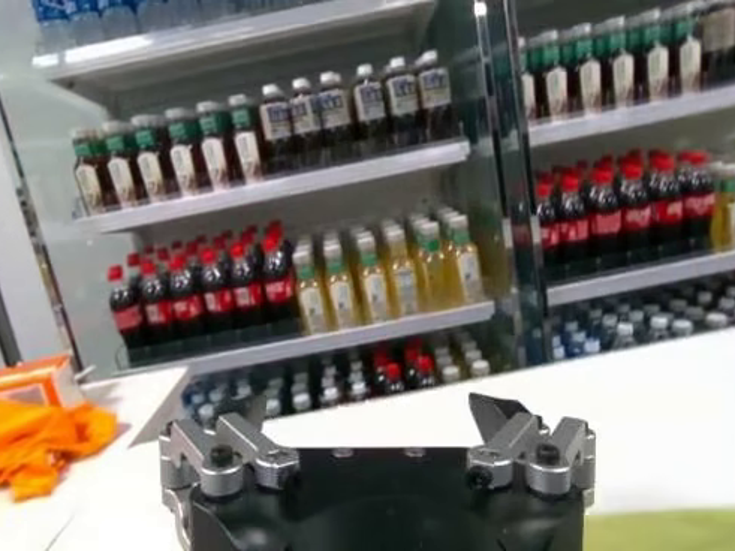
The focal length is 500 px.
[INFO] pixel (593, 62) depth from viewpoint: 108.3 centimetres
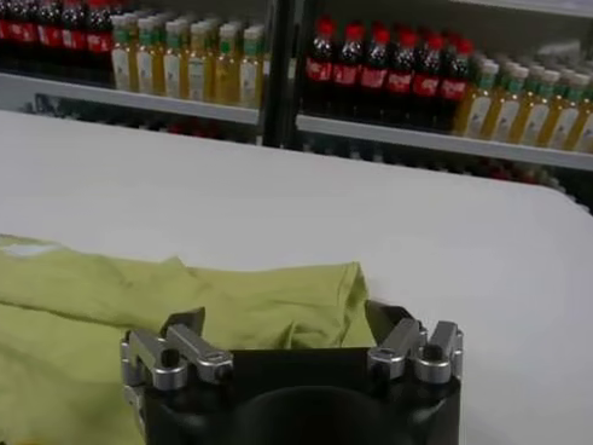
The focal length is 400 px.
[INFO] pixel (495, 189) depth from viewpoint: 60.9 centimetres
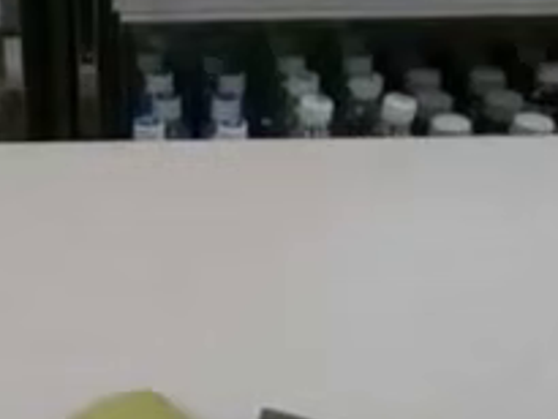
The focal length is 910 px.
[INFO] pixel (393, 227) depth from viewpoint: 33.0 centimetres
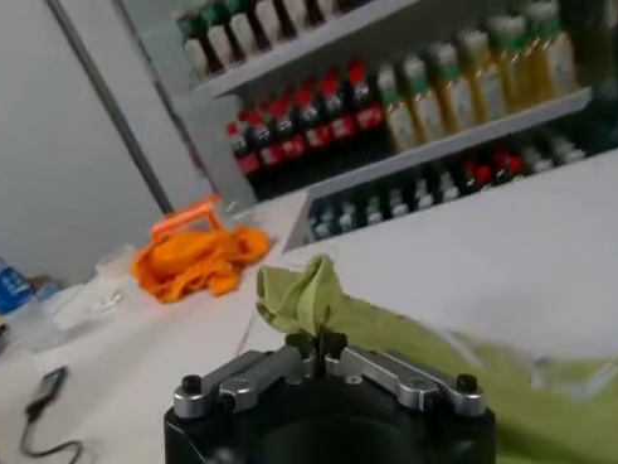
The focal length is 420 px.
[INFO] pixel (145, 18) depth from viewpoint: 101.4 centimetres
